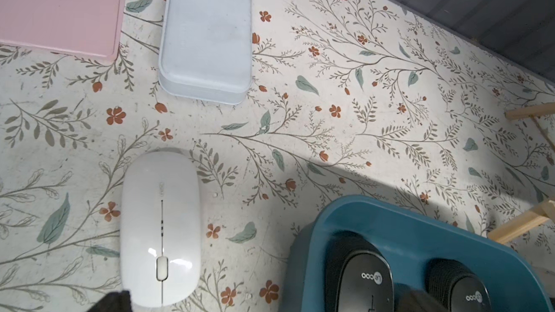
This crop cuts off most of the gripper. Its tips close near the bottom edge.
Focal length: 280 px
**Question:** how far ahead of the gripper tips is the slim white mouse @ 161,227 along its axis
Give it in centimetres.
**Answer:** ~10 centimetres.

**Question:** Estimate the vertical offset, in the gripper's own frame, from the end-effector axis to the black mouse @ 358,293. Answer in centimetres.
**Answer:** Down by 12 centimetres.

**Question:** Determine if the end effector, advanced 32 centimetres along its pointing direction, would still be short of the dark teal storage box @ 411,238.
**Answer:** No.

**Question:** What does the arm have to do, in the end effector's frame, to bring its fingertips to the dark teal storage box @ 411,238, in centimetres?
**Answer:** Right by 14 centimetres, down by 11 centimetres and forward by 14 centimetres.

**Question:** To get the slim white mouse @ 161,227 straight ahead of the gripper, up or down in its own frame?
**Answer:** Down.

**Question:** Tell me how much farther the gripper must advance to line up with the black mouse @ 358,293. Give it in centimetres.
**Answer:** ~10 centimetres.

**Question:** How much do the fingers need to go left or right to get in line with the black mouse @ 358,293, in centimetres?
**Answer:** Right by 8 centimetres.

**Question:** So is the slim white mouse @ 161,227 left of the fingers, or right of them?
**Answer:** Left.

